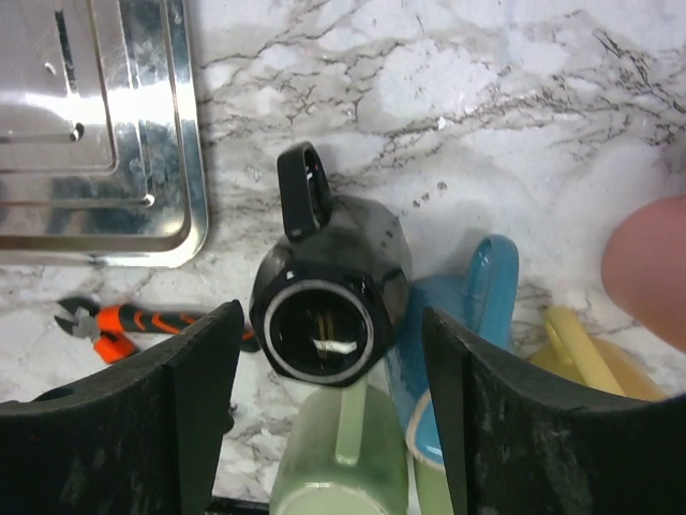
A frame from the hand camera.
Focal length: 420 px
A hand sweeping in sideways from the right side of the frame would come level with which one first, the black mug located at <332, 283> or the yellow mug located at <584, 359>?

The yellow mug

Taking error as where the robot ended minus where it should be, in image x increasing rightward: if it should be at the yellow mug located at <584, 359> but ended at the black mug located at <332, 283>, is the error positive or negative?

Negative

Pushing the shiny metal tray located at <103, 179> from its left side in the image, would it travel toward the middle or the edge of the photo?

The middle

